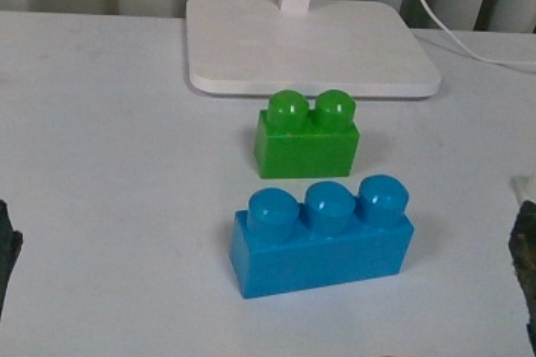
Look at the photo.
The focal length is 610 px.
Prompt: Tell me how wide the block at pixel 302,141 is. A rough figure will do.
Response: 69 mm

